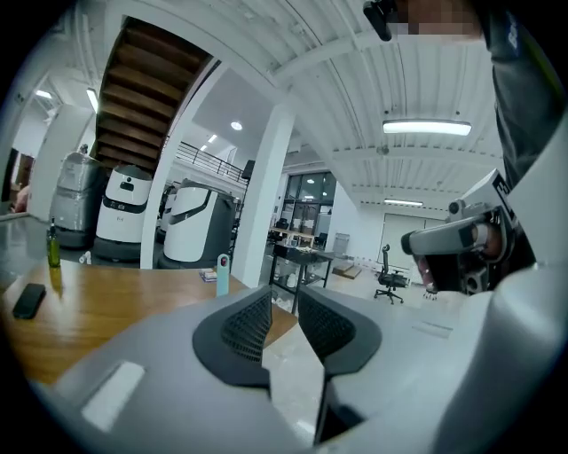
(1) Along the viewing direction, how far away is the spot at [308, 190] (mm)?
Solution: 7532
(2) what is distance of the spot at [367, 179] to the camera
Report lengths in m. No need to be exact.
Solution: 3.30
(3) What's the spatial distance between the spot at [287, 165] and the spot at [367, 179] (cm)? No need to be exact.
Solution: 548
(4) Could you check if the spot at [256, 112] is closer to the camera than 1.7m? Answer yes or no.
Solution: No.
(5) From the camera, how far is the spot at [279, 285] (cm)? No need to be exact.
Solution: 163
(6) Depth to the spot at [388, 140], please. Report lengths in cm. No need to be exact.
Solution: 171
